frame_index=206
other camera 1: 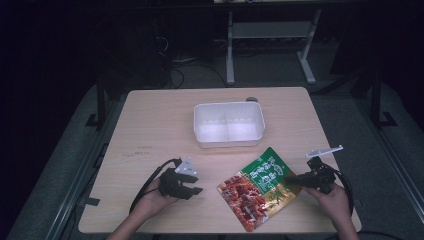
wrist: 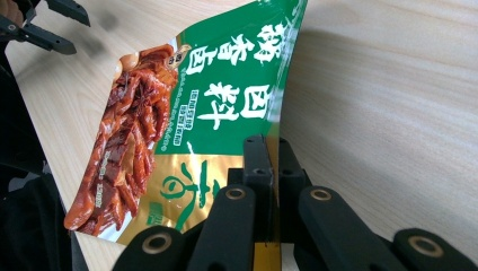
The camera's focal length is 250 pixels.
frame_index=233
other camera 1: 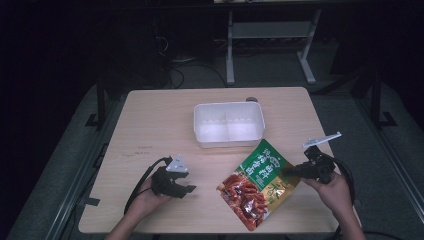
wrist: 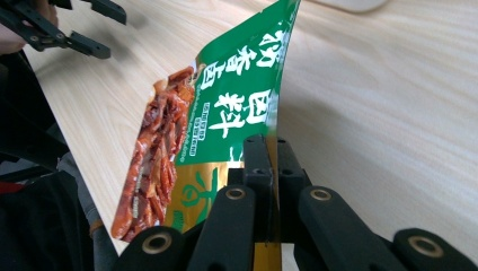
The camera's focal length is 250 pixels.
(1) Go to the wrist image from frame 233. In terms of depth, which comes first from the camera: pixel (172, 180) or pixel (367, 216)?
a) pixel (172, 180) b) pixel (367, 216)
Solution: b)
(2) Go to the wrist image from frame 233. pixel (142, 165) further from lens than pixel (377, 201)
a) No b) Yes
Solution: b)
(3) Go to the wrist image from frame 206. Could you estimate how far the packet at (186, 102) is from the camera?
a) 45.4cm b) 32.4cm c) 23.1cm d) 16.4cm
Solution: d)
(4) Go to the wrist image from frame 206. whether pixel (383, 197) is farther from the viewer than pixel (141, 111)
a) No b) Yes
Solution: a)
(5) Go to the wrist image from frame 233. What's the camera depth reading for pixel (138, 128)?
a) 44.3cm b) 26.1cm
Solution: b)
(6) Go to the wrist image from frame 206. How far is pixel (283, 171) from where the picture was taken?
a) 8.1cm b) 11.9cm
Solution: a)
